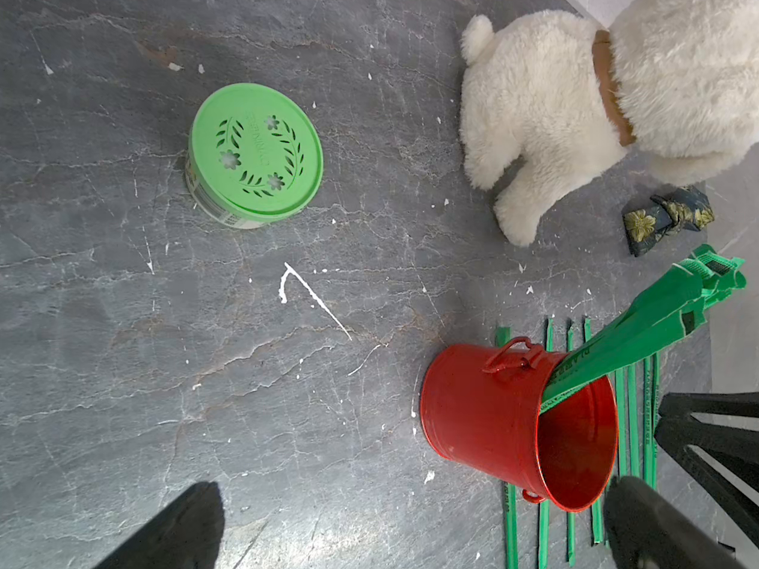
Is the gripper going to be short of the green-lidded jar even after moving 7.3 centimeters in the direction it points?

yes

The white plush dog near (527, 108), relative to the gripper: left side or right side?

For the white plush dog, it's right.

Along the gripper's pointing direction, how far is the fingertip plane from the white plush dog? (in cm)

About 28.0 centimeters along the axis.

